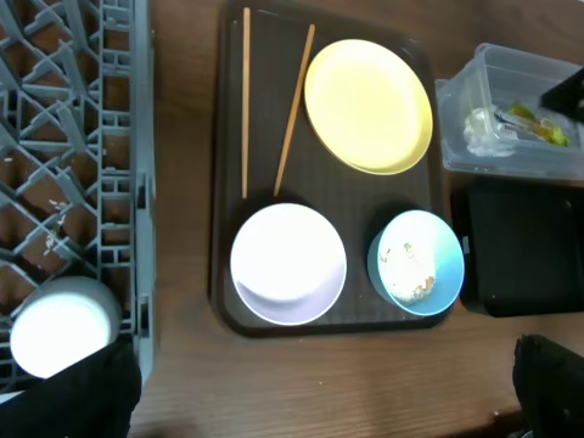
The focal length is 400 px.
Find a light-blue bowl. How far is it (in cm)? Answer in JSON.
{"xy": [416, 229], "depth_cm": 49.0}
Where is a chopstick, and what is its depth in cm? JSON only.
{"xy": [310, 34], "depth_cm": 50.7}
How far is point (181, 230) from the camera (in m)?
0.405
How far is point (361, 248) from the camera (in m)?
0.478
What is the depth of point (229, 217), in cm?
42.3
